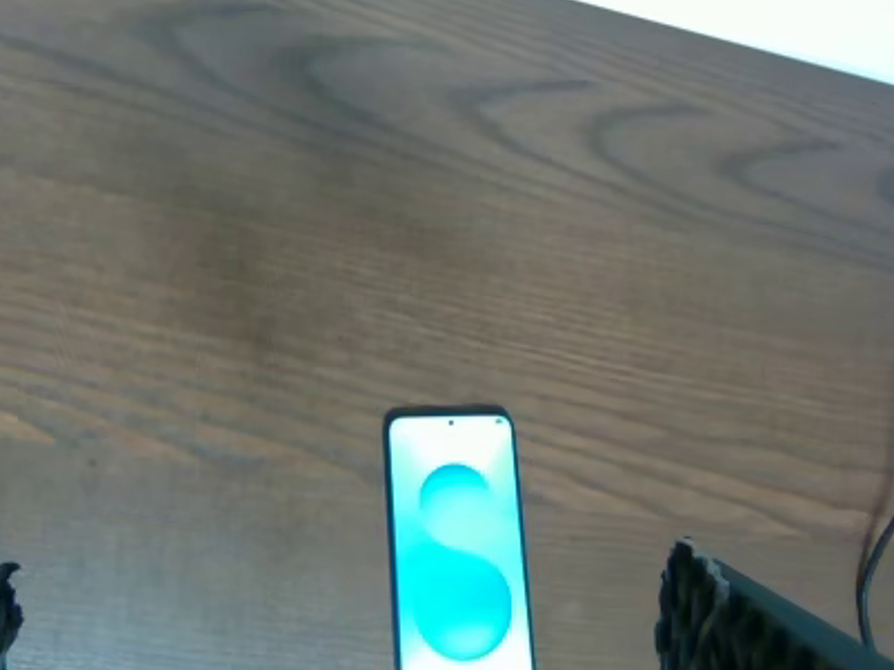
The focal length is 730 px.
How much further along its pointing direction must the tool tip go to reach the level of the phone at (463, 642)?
Approx. 20.0 cm

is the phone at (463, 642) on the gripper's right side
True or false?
True

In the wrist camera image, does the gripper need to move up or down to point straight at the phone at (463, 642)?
Down

